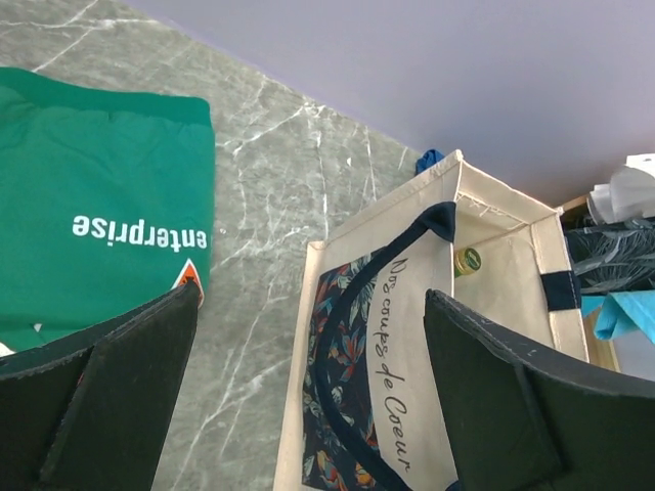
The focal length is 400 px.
Taking the spot at (411, 292) as the closer one, how much farther is the spot at (569, 69)? Report lengths in centimetres. Return JSON.
=> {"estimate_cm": 25.4}
Measure how far the spot at (267, 234) and the spot at (569, 69) are from each other. Report lengths in centimetres. Return JSON.
=> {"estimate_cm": 49.8}
i need the depth for the spot at (166, 461)
Report lengths in centimetres. Return JSON.
=> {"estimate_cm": 37.5}
How much is the distance from the spot at (108, 168) to the spot at (411, 292)? Report lengths in centimetres. Return JSON.
=> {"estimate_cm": 30.4}
What distance is the spot at (108, 168) from the camera at? Report lengths in centimetres. Return JSON.
=> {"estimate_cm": 38.0}
Calculate the distance from the spot at (166, 461) to the spot at (398, 58). Report lengths in centimetres. Return JSON.
=> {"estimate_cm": 57.9}
Does the camera see the spot at (398, 58) from a shorter distance than the spot at (312, 442)? Return JSON.
=> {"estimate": false}
Tell me how far into the scene the spot at (267, 234) sits, measured from the camera. Report lengths in centimetres. Return JSON.
=> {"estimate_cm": 51.7}
